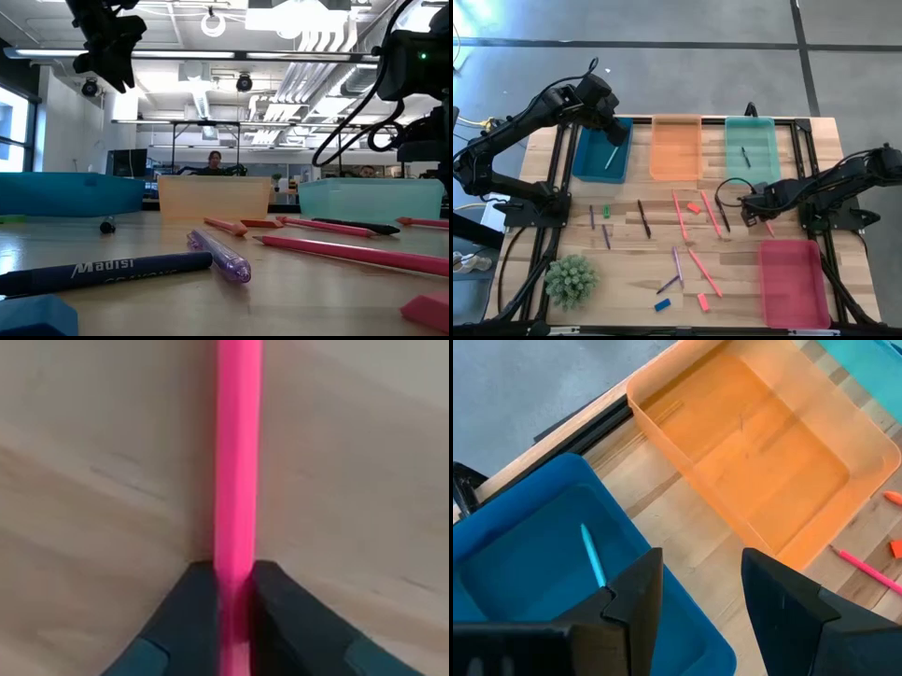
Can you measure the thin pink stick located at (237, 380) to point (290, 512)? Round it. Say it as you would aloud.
three centimetres
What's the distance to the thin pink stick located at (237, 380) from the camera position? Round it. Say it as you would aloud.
ten centimetres
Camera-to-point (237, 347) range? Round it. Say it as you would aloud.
nine centimetres
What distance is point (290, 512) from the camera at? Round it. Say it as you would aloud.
eleven centimetres
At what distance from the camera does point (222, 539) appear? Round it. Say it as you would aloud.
ten centimetres
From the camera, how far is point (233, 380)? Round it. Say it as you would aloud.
ten centimetres
